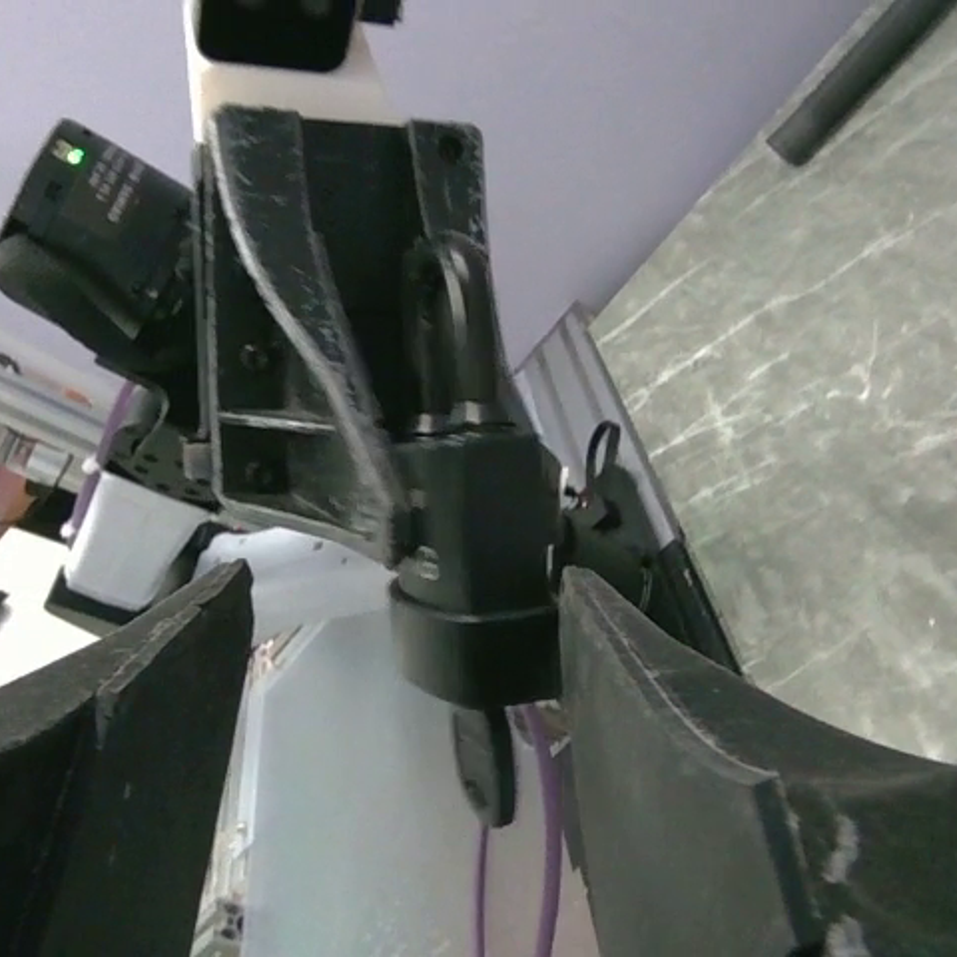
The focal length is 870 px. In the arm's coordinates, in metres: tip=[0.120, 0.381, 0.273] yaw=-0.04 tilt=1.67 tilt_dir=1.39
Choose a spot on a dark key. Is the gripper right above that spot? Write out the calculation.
Dark key: pixel (483, 768)
Where the gripper would land: (468, 615)
Gap right in the picture ≈ -0.028 m
Gap up in the picture ≈ -0.008 m
Picture right, in the arm's axes = (cos(yaw), sin(yaw)) = (cos(-0.04), sin(-0.04)) = (0.999, -0.040)
Picture up, in the arm's axes = (-sin(yaw), cos(yaw)) = (0.040, 0.999)
Move = gap right × picture right + gap up × picture up = -0.028 × (0.999, -0.040) + (-0.008) × (0.040, 0.999) = (-0.028, -0.007) m
Goal = tip + move = (0.120, 0.381) + (-0.028, -0.007) = (0.092, 0.374) m
Length of the move = √((-0.028)² + (-0.007)²) = 0.029 m
Lined up (within 0.02 m)? 0.029 ≥ 0.02, so no
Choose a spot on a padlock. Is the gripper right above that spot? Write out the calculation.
Padlock: pixel (473, 579)
Where the gripper would land: (468, 615)
Gap right in the picture ≈ 0.006 m
Gap up in the picture ≈ 0.003 m
Picture right, in the arm's axes = (cos(yaw), sin(yaw)) = (cos(-0.04), sin(-0.04)) = (0.999, -0.040)
Picture up, in the arm's axes = (-sin(yaw), cos(yaw)) = (0.040, 0.999)
Move = gap right × picture right + gap up × picture up = 0.006 × (0.999, -0.040) + 0.003 × (0.040, 0.999) = (0.006, 0.003) m
Goal = tip + move = (0.120, 0.381) + (0.006, 0.003) = (0.126, 0.384) m
Length of the move = √(0.006² + 0.003²) = 0.007 m
Lined up (within 0.02 m)? 0.007 < 0.02, so yes
